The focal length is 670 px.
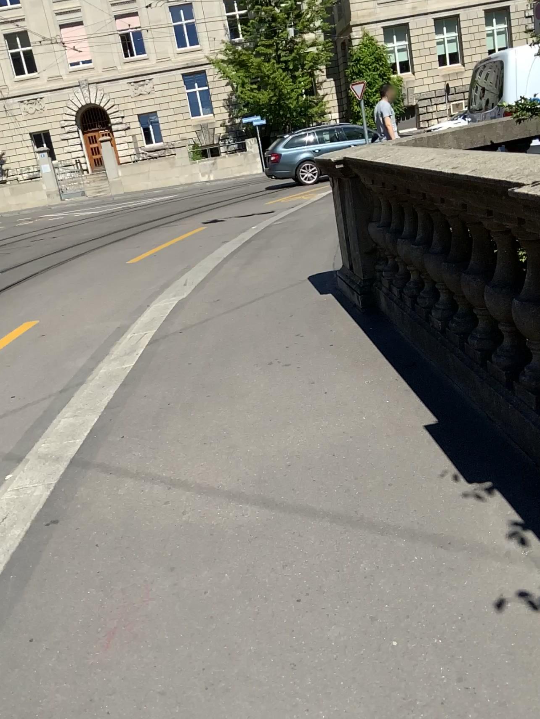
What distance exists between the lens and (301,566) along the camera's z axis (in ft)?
7.12

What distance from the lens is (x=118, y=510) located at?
2.75 metres

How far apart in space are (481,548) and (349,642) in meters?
0.54

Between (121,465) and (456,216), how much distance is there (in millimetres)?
1858

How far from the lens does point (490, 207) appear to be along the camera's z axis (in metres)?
2.30

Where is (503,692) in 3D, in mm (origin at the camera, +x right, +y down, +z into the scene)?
(548, 782, 1573)

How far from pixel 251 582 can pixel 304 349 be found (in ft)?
7.21

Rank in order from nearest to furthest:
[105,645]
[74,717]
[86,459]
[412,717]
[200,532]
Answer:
[412,717], [74,717], [105,645], [200,532], [86,459]

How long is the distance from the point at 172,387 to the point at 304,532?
1.83 meters

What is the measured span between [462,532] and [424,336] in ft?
5.59

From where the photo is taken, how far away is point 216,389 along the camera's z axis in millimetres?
3810

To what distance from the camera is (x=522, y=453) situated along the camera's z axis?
2460 mm

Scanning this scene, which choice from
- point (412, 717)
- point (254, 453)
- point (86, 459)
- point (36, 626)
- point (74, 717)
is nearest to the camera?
point (412, 717)

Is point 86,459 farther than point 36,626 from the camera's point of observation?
Yes

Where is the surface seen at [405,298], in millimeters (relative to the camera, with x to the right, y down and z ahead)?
(823, -369, 4059)

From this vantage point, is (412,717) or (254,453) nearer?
(412,717)

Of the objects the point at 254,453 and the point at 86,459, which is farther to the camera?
the point at 86,459

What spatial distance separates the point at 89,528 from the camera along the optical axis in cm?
267

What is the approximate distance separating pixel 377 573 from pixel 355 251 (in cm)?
314

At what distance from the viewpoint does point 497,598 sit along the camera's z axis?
1859 mm

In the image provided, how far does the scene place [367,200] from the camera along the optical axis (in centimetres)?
449

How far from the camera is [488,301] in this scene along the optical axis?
2.72m

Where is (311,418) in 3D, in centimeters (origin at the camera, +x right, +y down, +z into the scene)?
(20, 28, 322)
